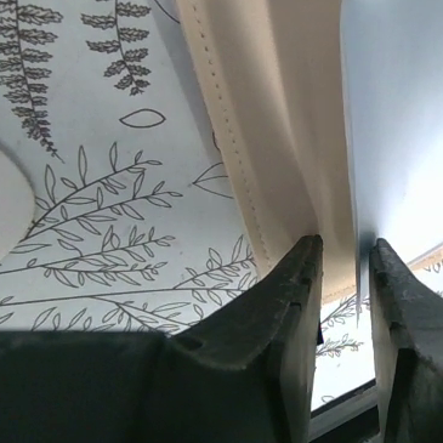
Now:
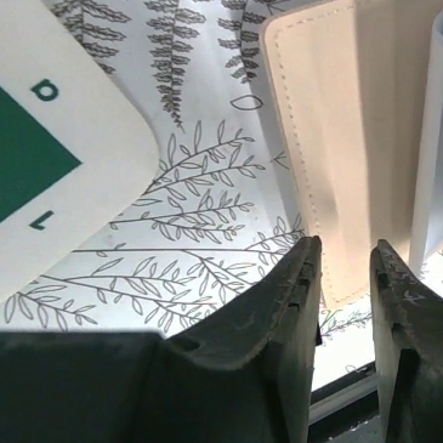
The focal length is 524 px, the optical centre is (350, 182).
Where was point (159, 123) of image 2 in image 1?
[25, 153]
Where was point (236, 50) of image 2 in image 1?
[114, 54]
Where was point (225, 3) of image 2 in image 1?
out of view
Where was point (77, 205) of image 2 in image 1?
out of view
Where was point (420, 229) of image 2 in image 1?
hidden
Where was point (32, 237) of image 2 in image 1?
out of view
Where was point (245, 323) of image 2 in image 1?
on the gripper
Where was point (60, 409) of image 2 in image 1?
on the gripper
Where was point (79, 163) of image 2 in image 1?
out of view
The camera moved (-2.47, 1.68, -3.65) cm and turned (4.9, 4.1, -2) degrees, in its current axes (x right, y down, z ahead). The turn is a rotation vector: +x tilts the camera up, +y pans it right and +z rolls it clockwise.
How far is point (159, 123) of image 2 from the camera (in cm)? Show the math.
Same point in image 1: (25, 153)
Lens distortion: too large to triangulate
Depth by eye ≈ 14.2 cm
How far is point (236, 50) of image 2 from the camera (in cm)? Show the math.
Same point in image 1: (114, 54)
Lens distortion: small
With the camera's turn undone = (114, 54) rotated by (-4.9, -4.1, 2) degrees = (76, 88)
Shift in x = 76 - 236 = -160 px
Pixels from centre = 76 - 350 = -274 px
Depth = (focal length * move right - pixels from centre * move ahead) / shift = (524 * (-2.47) - (-274) * (-3.65)) / (-160) = (-1294.28 - 1000.1) / (-160) = -2294.38 / (-160) = 14.3 cm
